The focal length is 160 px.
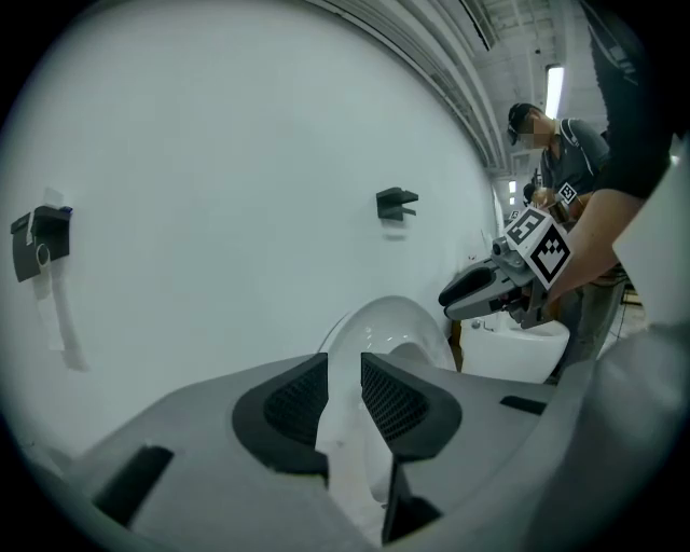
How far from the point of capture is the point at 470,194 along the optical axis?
146.3cm

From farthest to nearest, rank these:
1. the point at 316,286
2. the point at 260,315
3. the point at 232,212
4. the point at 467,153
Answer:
the point at 467,153, the point at 316,286, the point at 260,315, the point at 232,212

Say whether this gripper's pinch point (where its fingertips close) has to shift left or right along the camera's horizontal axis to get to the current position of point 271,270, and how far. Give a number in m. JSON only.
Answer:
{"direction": "left", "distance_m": 0.201}

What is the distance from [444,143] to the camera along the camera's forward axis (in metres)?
1.067

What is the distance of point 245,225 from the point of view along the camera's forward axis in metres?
0.355

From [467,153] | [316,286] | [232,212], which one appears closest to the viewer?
[232,212]

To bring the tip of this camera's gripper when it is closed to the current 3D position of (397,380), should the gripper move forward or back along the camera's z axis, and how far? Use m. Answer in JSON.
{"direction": "back", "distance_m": 0.040}

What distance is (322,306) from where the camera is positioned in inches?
19.46

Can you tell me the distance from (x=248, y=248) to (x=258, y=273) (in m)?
0.067

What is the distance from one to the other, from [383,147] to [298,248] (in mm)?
615

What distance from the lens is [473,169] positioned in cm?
167.9

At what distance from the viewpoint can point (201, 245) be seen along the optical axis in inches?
11.72

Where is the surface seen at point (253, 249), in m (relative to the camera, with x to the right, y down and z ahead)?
(-0.228, -0.063, 0.373)

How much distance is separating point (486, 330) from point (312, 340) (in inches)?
35.21

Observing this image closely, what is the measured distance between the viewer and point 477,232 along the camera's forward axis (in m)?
1.589

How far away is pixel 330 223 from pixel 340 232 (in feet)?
0.141

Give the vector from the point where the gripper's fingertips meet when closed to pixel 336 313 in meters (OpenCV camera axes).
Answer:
(-0.035, 0.073, 0.414)

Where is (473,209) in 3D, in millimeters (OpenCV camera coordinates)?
(1493, -757, 1525)

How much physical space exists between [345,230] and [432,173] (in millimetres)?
862

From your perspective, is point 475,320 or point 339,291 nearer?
point 339,291

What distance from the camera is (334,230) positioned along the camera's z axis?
50.2 cm

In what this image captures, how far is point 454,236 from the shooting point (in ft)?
3.647

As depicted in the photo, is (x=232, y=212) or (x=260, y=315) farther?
(x=260, y=315)

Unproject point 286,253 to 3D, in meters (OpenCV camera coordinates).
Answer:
(-0.159, -0.056, 0.422)

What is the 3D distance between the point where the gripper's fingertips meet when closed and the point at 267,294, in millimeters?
358

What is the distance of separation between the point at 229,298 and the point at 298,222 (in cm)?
26.8

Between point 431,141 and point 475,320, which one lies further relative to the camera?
point 431,141
